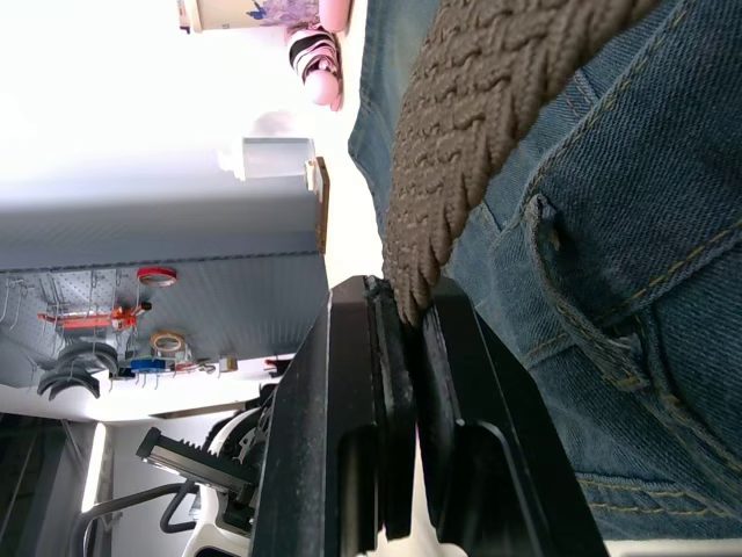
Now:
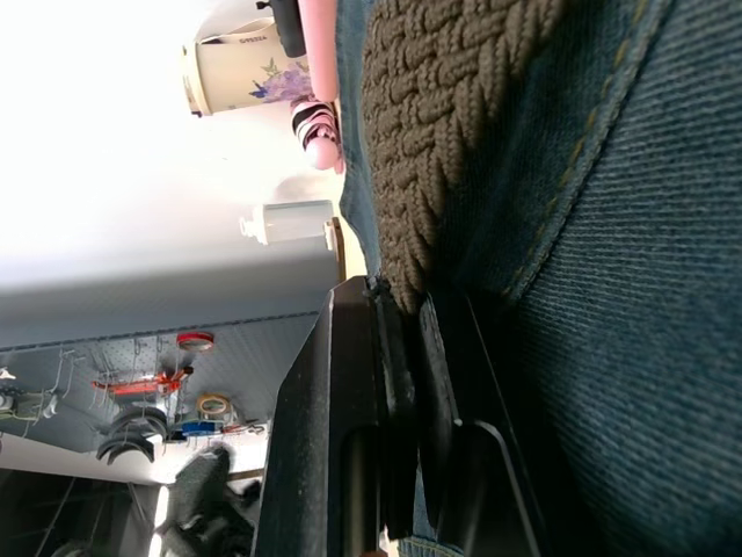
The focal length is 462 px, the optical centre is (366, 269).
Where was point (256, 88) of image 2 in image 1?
[255, 8]
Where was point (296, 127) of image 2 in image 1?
[294, 56]
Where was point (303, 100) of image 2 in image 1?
[302, 27]
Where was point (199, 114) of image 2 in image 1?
[188, 30]
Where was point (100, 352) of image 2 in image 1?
[51, 283]
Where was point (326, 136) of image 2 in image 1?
[327, 69]
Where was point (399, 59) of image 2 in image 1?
moved
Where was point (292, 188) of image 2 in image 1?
[273, 122]
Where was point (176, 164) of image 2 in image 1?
[154, 84]
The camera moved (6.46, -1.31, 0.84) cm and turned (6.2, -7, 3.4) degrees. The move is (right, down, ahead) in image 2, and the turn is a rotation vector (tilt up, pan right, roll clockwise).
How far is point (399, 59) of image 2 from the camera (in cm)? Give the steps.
Match in image 1: it moved, so can't triangulate
Estimated depth ≈ 7.8 cm
